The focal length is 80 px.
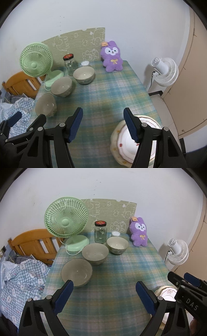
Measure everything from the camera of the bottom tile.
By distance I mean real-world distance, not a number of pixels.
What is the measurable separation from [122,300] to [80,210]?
1.341 feet

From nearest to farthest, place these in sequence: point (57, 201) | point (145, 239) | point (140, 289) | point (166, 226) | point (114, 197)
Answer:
1. point (140, 289)
2. point (57, 201)
3. point (114, 197)
4. point (145, 239)
5. point (166, 226)

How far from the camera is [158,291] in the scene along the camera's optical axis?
254 mm

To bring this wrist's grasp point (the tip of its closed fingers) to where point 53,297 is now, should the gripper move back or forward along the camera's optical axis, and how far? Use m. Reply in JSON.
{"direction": "back", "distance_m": 0.066}

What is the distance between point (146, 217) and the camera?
0.510 m

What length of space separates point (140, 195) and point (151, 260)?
1.491 ft

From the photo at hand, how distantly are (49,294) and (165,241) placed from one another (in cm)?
106.7

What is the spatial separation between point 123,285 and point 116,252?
6.87 inches

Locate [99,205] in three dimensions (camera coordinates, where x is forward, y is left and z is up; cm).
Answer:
(44.8, 3.4, 35.3)

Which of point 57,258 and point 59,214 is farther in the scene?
point 57,258

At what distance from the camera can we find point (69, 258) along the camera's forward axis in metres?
0.420

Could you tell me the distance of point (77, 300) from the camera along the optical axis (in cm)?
27.0

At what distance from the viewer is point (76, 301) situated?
0.267 metres

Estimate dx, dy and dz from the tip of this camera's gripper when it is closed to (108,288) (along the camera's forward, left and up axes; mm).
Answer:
(185, -17, -90)

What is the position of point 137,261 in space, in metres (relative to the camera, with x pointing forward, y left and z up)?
(0.424, -0.188, -0.020)

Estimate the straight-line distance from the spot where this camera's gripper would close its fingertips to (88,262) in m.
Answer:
0.192

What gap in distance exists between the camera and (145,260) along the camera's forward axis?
43.5cm

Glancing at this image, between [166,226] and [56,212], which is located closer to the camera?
[56,212]

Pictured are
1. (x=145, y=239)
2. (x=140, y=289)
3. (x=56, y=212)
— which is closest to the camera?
(x=140, y=289)

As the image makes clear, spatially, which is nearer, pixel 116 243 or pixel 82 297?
pixel 82 297

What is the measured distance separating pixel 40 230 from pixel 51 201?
10.44 inches

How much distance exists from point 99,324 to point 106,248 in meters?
0.336

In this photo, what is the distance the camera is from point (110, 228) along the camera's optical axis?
1.908 feet

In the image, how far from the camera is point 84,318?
0.223 m

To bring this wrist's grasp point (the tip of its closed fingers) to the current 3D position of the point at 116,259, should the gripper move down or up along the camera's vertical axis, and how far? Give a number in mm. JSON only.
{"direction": "up", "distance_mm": 29}

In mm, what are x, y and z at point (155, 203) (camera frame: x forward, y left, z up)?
(411, -399, 426)

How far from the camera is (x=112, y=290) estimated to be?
0.309 meters
